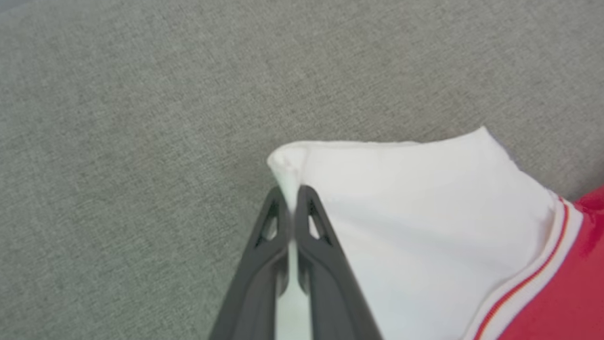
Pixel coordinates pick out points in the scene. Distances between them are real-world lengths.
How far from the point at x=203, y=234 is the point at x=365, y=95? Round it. 10cm
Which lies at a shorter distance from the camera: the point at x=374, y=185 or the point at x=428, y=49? the point at x=374, y=185
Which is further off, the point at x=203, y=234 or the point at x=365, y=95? the point at x=365, y=95
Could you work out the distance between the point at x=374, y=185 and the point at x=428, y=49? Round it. 9cm
